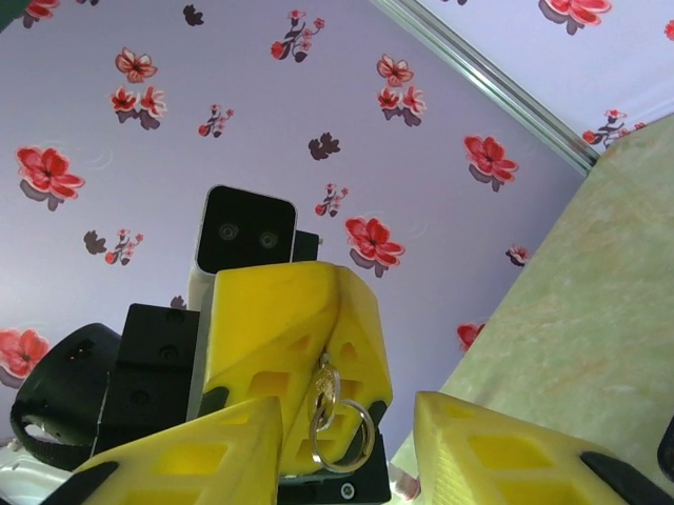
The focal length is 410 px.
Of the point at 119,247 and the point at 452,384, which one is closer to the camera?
the point at 452,384

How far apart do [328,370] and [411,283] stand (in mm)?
648

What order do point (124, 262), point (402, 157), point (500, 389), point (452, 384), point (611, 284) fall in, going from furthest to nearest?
point (402, 157) → point (124, 262) → point (452, 384) → point (500, 389) → point (611, 284)

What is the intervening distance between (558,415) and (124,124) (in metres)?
0.750

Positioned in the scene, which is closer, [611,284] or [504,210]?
[611,284]

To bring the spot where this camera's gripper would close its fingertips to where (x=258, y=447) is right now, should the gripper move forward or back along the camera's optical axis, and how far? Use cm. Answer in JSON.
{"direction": "back", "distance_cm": 2.1}

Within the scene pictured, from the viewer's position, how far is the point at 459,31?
0.743 m

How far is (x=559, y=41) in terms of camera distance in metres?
0.632

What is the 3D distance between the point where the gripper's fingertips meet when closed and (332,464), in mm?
33

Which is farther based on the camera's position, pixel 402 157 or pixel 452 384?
pixel 402 157

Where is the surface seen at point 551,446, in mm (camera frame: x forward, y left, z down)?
(65, -34, 31)

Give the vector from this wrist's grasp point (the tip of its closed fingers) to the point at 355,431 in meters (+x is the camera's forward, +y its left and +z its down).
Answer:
(0.024, -0.003, 0.014)

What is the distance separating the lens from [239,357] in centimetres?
9.5

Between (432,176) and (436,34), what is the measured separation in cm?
26.5

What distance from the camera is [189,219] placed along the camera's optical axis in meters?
0.693

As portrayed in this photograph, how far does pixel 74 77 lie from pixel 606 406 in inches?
34.24

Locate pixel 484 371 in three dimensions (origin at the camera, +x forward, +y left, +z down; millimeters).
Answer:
(571, -203, 166)

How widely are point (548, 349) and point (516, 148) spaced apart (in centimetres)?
44.3

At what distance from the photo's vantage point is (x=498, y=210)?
0.768m

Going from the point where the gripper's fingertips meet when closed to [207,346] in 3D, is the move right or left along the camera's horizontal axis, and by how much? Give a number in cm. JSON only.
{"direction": "left", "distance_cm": 3.5}

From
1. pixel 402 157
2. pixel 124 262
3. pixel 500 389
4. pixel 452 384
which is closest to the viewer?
pixel 500 389

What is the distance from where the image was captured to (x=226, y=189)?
18.8 centimetres

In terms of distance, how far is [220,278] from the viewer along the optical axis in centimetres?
11.2

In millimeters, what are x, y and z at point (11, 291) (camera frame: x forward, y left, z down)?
(646, 524, 62)

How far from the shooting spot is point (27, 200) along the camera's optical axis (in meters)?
0.656

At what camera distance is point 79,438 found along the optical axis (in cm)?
19.3

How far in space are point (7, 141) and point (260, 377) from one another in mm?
790
